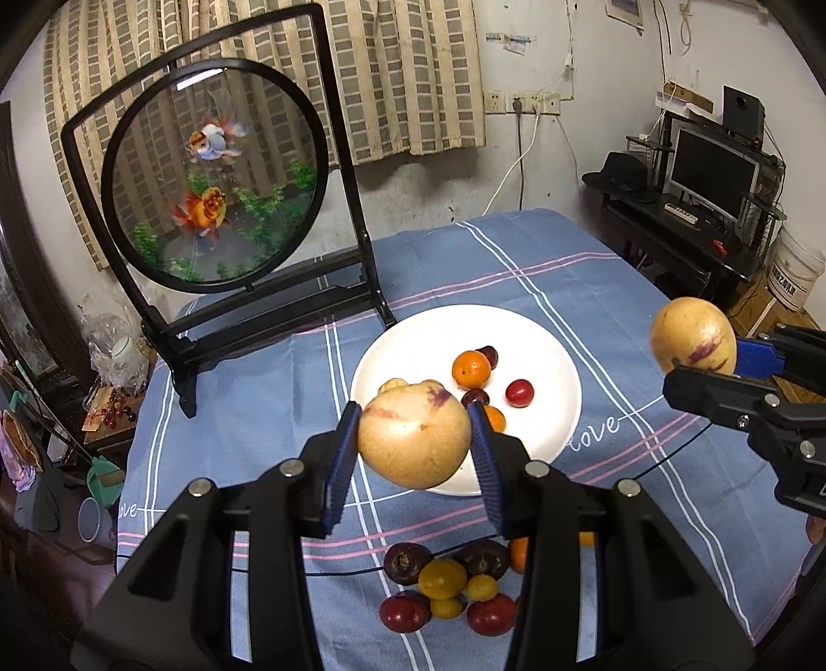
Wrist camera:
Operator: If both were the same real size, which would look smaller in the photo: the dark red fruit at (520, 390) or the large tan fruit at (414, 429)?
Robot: the dark red fruit
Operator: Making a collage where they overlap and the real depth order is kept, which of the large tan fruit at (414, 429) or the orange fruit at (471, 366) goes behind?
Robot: the orange fruit
